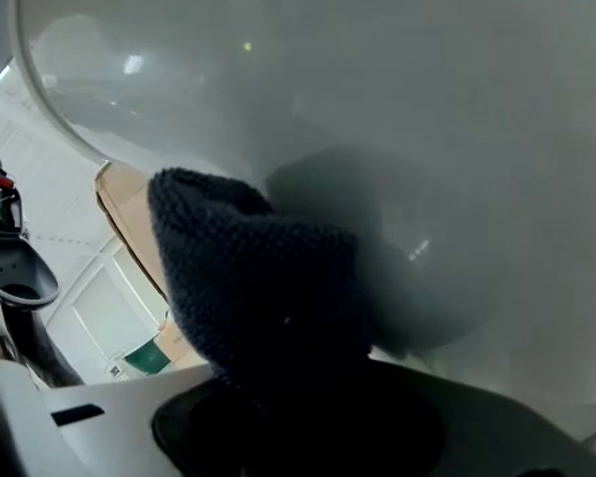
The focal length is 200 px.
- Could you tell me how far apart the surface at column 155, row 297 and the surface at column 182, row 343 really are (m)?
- approximately 1.625 m
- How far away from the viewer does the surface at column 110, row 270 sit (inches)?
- approximately 127.6 in
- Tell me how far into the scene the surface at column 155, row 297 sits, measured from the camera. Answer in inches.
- approximately 132.6 in
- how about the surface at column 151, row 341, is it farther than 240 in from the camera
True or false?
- false
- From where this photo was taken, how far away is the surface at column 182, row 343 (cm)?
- approximately 230.8 cm
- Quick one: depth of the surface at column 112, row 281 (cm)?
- approximately 320.1 cm
